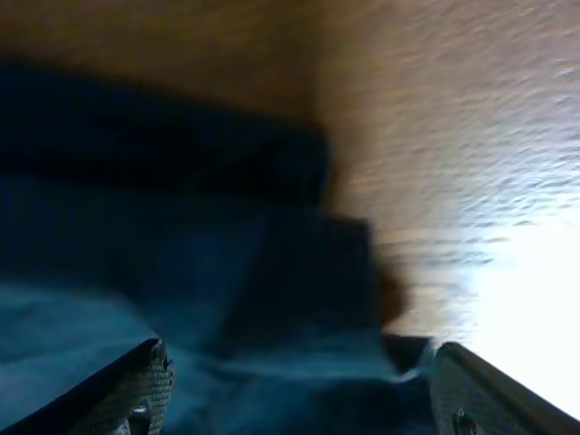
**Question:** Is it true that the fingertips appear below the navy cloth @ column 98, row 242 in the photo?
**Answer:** Yes.

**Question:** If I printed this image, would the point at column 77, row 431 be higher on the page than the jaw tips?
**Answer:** No.

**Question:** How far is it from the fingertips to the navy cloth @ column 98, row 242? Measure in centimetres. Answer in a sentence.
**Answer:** The navy cloth @ column 98, row 242 is located 9.5 cm from the end effector's fingertips.

